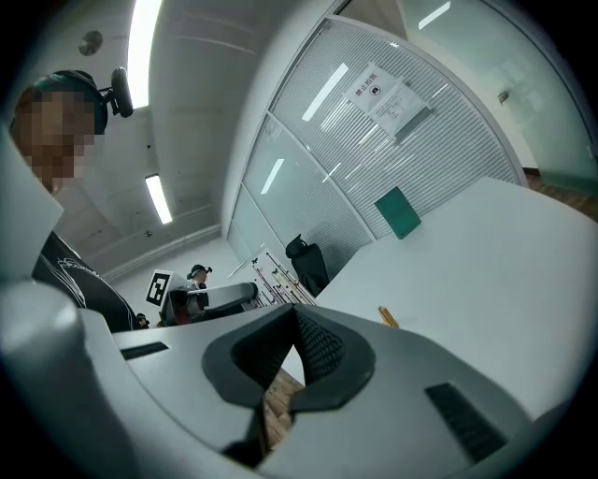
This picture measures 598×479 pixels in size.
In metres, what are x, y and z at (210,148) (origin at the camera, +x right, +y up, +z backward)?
(-1.831, 1.876, -2.409)

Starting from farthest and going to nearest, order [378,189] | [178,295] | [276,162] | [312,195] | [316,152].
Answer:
1. [276,162]
2. [312,195]
3. [316,152]
4. [378,189]
5. [178,295]

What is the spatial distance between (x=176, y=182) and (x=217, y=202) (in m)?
1.099

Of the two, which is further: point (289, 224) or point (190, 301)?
point (289, 224)

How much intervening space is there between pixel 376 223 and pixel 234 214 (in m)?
2.617

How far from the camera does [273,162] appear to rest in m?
1.502

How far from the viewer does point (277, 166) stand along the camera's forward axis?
1.473 m

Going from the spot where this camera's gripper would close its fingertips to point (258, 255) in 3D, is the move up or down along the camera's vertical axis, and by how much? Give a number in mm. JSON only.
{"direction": "up", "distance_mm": 22}

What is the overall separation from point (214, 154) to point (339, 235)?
9.984ft

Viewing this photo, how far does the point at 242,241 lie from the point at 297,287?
306.8cm

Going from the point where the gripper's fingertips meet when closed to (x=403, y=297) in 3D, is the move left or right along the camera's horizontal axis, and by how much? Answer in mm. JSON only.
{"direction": "right", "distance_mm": 310}

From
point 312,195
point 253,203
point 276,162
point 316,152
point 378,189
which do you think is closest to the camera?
point 378,189

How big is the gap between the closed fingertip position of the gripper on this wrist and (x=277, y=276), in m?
0.102

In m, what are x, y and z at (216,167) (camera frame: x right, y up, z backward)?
(-1.765, 1.506, -2.640)

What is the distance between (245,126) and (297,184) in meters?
1.203

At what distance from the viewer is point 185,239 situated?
118.36 inches

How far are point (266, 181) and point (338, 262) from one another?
1300 millimetres

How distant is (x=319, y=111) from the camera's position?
3.034 ft

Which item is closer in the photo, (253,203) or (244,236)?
(253,203)

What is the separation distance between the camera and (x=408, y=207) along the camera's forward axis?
671mm

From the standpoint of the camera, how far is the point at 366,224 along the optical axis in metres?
1.056

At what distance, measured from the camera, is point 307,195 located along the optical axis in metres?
1.363

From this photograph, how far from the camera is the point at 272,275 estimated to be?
0.684 ft

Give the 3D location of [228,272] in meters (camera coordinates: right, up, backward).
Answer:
(-1.877, -0.965, -3.550)

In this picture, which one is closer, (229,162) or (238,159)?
(238,159)

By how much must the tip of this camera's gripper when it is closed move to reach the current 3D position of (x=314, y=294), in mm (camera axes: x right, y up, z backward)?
(149, -426, -1025)

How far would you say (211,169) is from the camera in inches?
111.98
